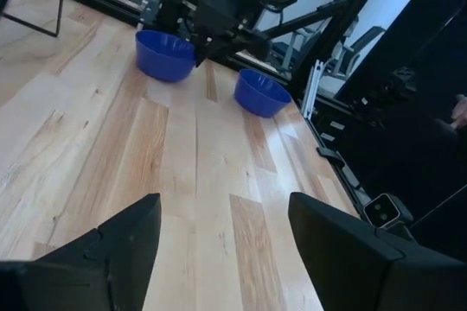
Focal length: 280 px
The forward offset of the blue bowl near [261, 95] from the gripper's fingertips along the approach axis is 17.2 in.
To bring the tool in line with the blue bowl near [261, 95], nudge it right.
